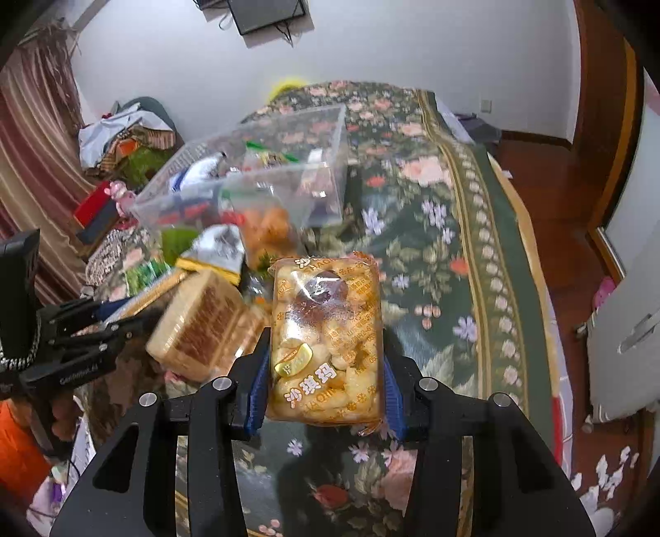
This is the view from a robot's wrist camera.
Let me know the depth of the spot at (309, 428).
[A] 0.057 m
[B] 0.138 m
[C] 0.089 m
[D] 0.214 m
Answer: B
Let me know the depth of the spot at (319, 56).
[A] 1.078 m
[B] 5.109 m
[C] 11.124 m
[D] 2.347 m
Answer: A
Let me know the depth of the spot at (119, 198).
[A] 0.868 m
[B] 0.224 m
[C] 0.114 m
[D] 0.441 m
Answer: A
